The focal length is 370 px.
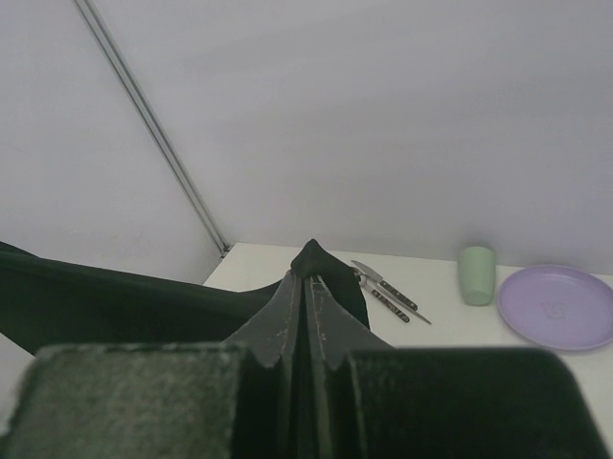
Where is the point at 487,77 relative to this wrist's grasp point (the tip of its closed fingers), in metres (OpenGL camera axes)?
(0.294, 0.274, -0.455)

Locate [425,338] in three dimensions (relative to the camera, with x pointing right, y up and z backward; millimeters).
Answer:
(237, -210, -746)

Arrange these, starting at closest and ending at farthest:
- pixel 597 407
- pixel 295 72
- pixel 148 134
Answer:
1. pixel 597 407
2. pixel 295 72
3. pixel 148 134

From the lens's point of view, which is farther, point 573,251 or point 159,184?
point 159,184

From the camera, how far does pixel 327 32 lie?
0.66 meters

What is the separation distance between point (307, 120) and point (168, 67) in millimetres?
360

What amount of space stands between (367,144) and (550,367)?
2.552ft

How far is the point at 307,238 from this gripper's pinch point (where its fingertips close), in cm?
90.5

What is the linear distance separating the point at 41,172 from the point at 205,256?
1.722 ft

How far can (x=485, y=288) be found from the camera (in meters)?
0.74

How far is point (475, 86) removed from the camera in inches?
24.42

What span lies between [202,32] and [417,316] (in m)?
0.74

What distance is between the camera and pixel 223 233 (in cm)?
122.1

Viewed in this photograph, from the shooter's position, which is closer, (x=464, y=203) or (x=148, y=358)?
(x=148, y=358)

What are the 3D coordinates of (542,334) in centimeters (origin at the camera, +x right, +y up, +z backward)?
(43.0, -18.3, -67.7)

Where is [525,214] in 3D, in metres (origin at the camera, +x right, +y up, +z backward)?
(0.429, 0.039, -0.731)

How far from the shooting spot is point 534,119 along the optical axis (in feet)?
2.01

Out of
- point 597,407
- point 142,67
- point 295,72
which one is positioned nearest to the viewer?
point 597,407

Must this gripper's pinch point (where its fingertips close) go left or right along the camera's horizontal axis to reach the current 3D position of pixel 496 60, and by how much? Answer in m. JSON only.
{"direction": "right", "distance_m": 0.299}

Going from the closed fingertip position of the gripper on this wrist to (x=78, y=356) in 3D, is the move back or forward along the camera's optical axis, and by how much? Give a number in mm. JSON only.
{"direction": "back", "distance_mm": 116}

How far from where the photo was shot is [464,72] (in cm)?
61.3

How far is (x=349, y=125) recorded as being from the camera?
76.6 cm

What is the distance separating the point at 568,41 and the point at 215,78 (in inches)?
25.78

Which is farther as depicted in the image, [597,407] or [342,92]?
[342,92]

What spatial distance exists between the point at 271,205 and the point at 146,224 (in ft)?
1.13

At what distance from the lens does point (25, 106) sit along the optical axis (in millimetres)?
751

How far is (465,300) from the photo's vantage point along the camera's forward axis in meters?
0.78
